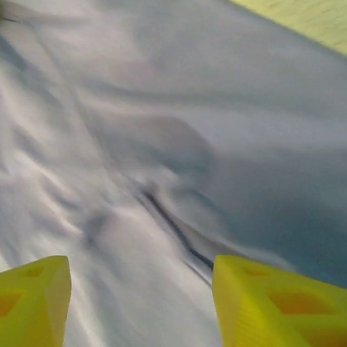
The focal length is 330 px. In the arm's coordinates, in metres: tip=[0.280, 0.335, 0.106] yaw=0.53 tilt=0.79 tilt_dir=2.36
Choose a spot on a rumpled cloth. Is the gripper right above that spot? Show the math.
Rumpled cloth: pixel (160, 115)
Where the gripper would land: (182, 261)
Error right in the picture ≈ -0.009 m
Error up in the picture ≈ 0.084 m
Picture right, in the arm's axes = (cos(yaw), sin(yaw)) = (cos(0.53), sin(0.53)) = (0.863, 0.506)
Picture up, in the arm's axes = (-sin(yaw), cos(yaw)) = (-0.506, 0.863)
Move = error right × picture right + error up × picture up = -0.009 × (0.863, 0.506) + 0.084 × (-0.506, 0.863) = (-0.050, 0.068) m
Goal = tip + move = (0.280, 0.335) + (-0.050, 0.068) = (0.230, 0.403) m
Distance to move = √((-0.050)² + 0.068²) = 0.084 m
Lined up (within 0.02 m)? 0.084 ≥ 0.02, so no
